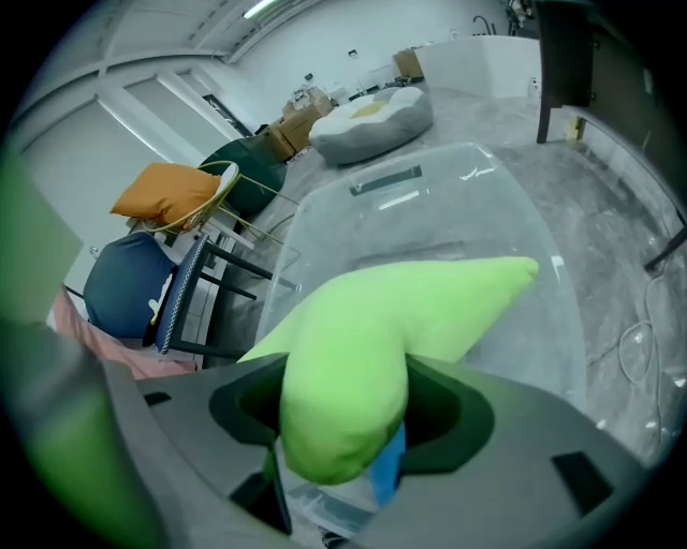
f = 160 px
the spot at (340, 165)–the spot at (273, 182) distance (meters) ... 0.74
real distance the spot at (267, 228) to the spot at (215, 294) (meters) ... 0.61
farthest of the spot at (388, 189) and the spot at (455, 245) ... spot at (455, 245)
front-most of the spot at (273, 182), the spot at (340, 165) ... spot at (340, 165)
